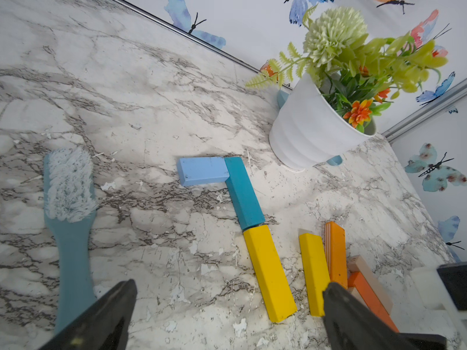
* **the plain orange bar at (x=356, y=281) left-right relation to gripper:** right
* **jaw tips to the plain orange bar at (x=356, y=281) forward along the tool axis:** 120 mm
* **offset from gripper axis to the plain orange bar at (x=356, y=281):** 180 mm to the right / 154 mm down
